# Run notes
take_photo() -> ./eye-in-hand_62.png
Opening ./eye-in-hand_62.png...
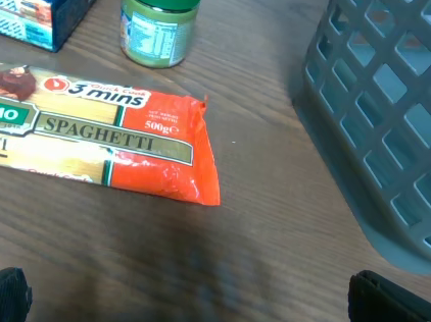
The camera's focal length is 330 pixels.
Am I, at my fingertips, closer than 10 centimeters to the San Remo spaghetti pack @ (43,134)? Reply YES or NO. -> NO
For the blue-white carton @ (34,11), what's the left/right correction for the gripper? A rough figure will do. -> The left/right displacement of the blue-white carton @ (34,11) relative to the tool tip is 12 centimeters left.
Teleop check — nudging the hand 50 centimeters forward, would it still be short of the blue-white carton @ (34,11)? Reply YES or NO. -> NO
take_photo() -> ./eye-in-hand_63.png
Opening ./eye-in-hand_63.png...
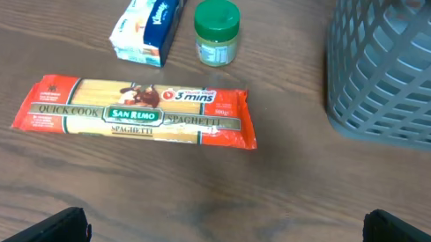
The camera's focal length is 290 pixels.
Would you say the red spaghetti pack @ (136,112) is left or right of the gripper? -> Horizontally, the red spaghetti pack @ (136,112) is offset from the gripper to the left.
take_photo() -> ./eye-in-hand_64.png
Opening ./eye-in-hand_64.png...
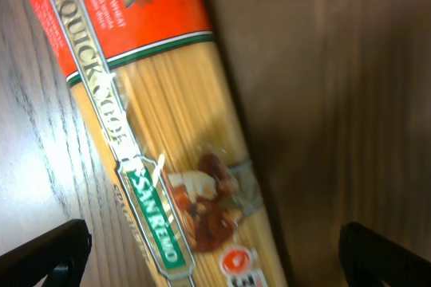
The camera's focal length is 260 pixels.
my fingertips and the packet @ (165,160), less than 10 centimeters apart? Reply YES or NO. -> YES
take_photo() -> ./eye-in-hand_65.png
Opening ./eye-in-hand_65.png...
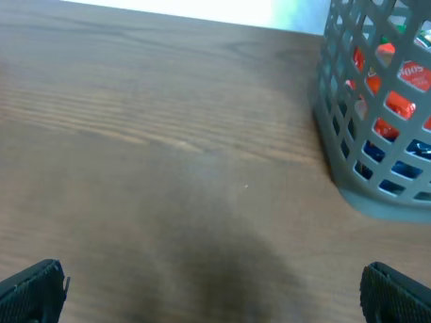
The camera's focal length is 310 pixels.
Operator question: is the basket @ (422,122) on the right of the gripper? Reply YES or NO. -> YES
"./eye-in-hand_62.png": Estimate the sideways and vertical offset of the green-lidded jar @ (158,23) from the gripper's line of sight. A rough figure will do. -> To point right at the green-lidded jar @ (158,23), I need to shift 2 centimeters left and 6 centimeters up.
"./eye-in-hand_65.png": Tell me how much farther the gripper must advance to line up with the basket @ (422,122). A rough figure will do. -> Moving straight along its axis, the tool tip reaches the level of the basket @ (422,122) after 12 centimeters.
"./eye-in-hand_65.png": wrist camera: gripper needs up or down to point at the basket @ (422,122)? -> Seen from the hand camera, aiming at the basket @ (422,122) calls for a shift up.
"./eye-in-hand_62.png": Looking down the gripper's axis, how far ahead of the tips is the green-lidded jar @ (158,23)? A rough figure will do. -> Along the gripper's pointing direction, the green-lidded jar @ (158,23) lies ahead of the fingertips by 23 centimeters.
